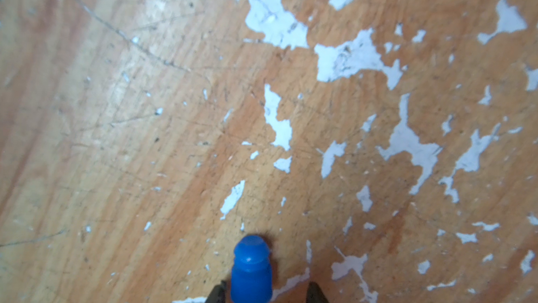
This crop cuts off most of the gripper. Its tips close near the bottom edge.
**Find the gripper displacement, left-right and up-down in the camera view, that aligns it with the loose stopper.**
Left 0.3 in / up 0.5 in.

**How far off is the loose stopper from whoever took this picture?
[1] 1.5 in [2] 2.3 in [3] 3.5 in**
3

